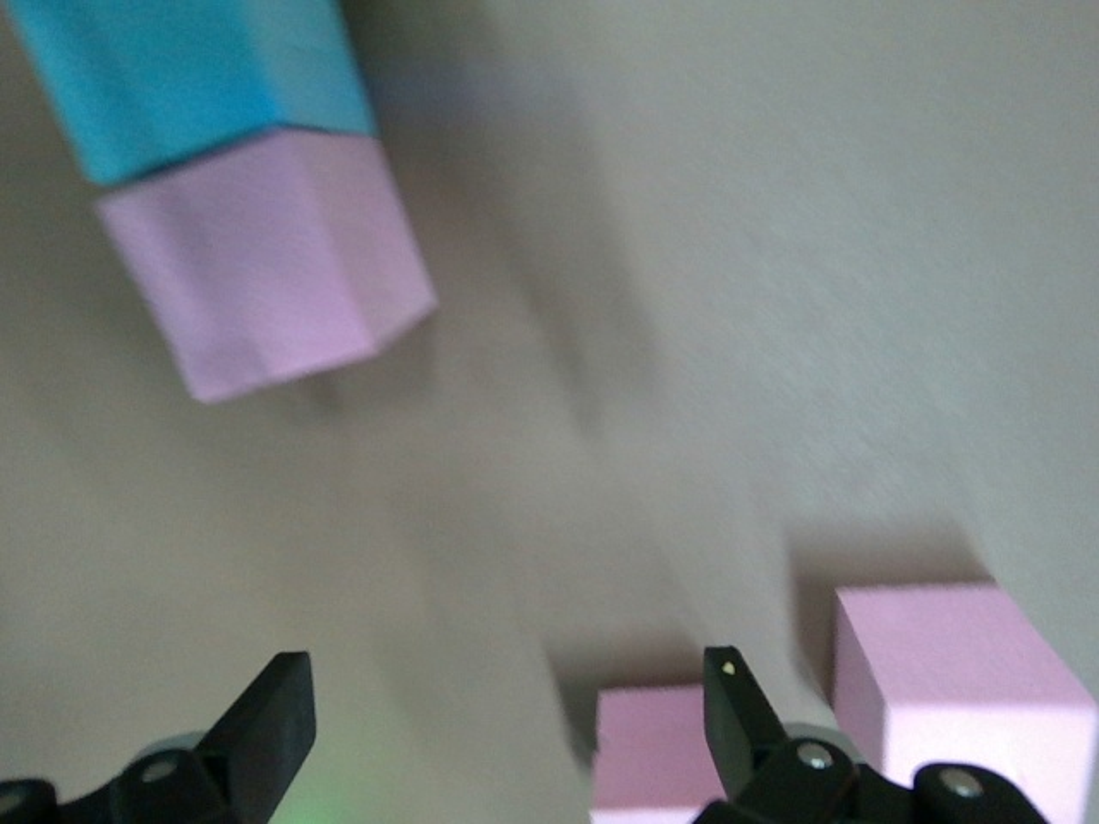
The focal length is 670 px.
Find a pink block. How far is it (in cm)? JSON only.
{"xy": [268, 249], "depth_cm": 17.4}
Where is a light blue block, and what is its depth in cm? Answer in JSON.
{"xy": [155, 81], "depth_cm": 16.4}
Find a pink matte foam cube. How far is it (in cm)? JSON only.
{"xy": [655, 768], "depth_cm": 24.2}
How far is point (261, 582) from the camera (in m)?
0.292
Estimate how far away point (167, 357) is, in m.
0.259
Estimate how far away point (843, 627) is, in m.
0.248
